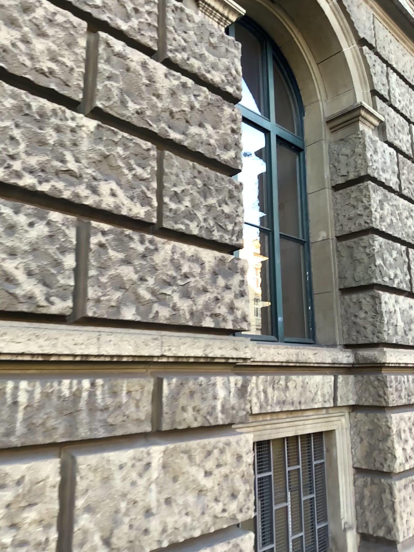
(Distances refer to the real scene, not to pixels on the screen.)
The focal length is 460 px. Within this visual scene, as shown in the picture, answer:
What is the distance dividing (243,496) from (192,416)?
1.82ft

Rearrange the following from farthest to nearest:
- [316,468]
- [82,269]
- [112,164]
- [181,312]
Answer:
[316,468] > [181,312] > [112,164] > [82,269]

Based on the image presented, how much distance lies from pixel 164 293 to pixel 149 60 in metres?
1.30

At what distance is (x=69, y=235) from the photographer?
6.65ft

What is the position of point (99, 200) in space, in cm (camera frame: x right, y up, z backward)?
(-51, 33, -216)

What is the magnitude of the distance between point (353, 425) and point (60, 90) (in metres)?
3.32

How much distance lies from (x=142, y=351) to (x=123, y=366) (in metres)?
0.12

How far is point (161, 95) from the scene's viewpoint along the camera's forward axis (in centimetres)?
256

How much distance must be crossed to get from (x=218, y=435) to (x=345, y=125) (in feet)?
10.8

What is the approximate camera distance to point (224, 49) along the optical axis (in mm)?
3035

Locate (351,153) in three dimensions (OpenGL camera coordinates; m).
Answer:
(1.39, 1.12, -4.38)

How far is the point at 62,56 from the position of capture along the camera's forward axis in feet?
7.05

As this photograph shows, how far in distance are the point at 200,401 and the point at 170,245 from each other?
831 millimetres

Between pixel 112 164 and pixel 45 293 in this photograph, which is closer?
pixel 45 293

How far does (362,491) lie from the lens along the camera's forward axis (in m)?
3.76

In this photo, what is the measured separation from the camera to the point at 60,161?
206 cm

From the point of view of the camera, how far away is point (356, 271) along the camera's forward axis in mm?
4137

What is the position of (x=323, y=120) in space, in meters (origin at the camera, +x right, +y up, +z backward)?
(1.16, 1.47, -4.52)

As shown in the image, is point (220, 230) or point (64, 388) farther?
point (220, 230)

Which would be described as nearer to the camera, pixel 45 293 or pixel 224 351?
pixel 45 293

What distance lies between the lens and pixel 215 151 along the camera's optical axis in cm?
280

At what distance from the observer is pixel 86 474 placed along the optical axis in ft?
6.23

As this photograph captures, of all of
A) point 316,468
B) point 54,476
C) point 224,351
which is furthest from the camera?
point 316,468
